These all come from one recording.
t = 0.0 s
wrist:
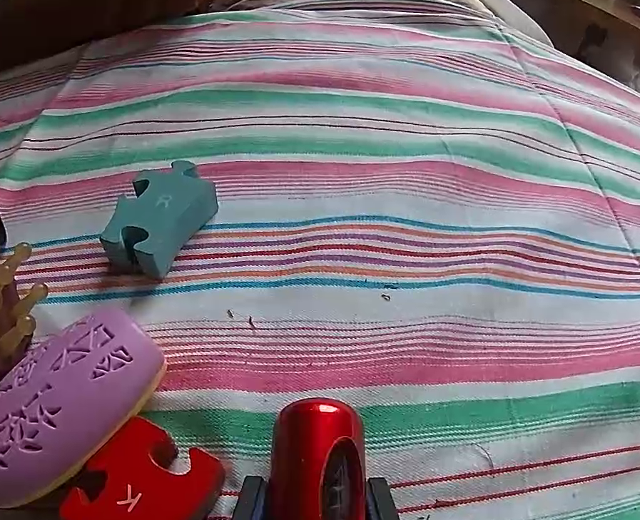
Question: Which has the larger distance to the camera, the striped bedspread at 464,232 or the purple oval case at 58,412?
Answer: The striped bedspread

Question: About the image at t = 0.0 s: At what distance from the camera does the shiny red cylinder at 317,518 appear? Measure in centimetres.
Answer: 8.7 cm

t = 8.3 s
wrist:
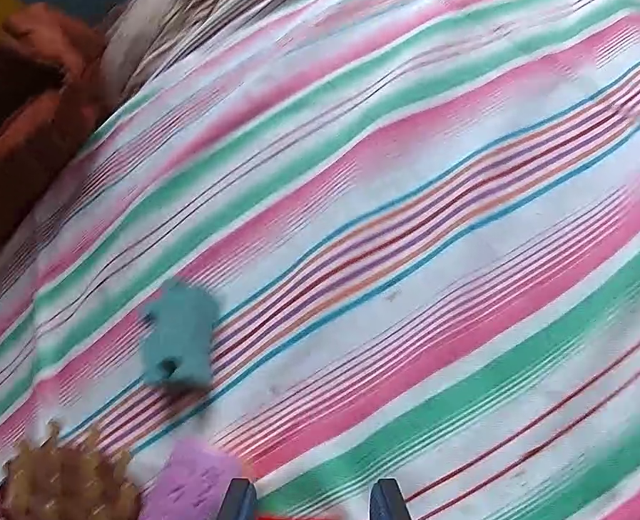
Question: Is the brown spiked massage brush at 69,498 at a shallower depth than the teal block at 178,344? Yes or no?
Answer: Yes

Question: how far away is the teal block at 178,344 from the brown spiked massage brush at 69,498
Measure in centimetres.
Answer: 7.5 cm

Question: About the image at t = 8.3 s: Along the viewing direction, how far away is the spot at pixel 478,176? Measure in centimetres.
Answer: 17.3 cm

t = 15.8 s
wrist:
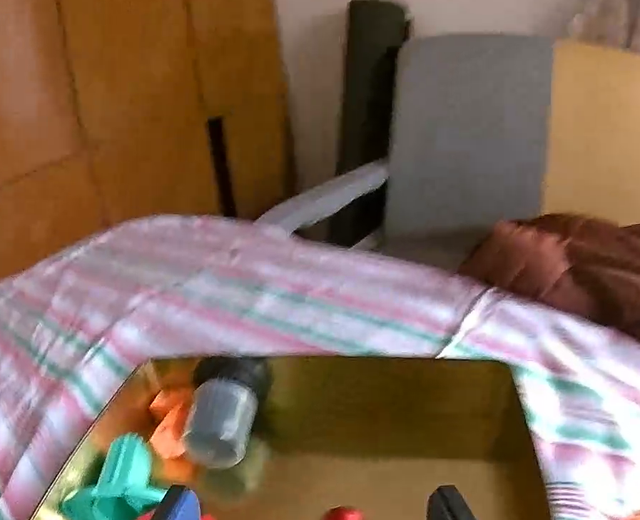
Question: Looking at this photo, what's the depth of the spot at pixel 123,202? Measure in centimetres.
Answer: 102.1 cm

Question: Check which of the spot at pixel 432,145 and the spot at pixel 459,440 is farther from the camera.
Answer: The spot at pixel 432,145

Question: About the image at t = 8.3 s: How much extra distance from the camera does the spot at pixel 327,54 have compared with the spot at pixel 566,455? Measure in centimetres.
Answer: 14.7 cm

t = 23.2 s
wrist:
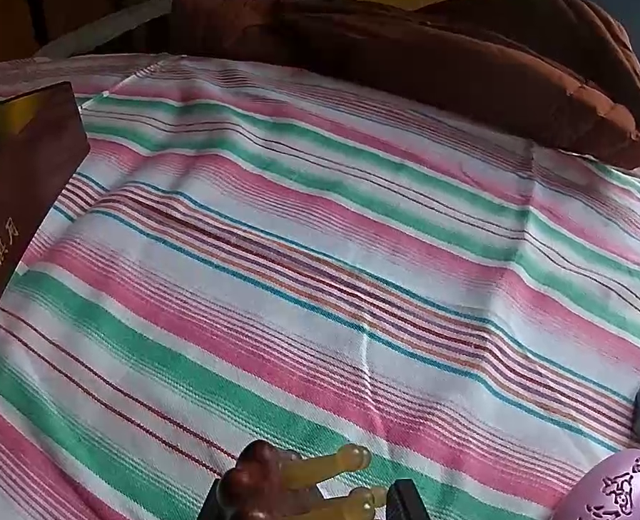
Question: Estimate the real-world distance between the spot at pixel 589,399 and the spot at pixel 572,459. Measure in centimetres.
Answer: 3.4 cm

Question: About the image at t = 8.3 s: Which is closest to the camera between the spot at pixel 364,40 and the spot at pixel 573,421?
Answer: The spot at pixel 573,421

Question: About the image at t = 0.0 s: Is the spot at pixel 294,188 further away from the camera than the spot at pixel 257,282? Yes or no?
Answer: Yes

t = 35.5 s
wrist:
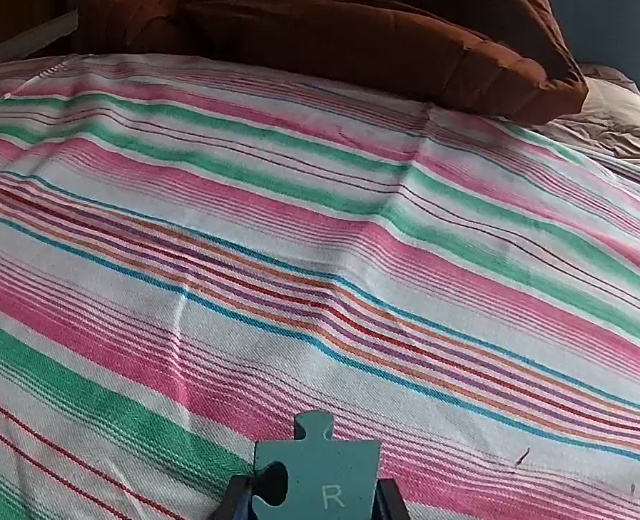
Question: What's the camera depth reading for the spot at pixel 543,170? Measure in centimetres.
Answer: 28.1 cm

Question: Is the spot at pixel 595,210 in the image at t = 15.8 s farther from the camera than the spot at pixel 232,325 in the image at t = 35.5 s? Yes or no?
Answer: Yes

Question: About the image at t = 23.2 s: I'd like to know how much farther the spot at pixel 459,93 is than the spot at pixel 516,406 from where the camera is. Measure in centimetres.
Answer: 17.0 cm

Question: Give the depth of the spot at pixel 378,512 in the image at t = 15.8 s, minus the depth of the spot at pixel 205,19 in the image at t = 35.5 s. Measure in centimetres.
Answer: -12.7 cm

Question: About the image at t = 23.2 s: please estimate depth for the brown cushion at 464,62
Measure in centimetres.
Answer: 31.7 cm

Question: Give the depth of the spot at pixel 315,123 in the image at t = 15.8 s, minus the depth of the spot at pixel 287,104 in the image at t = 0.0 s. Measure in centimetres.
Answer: 124.9 cm

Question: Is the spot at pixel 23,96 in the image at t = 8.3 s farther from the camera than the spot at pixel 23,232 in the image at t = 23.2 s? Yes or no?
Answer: Yes

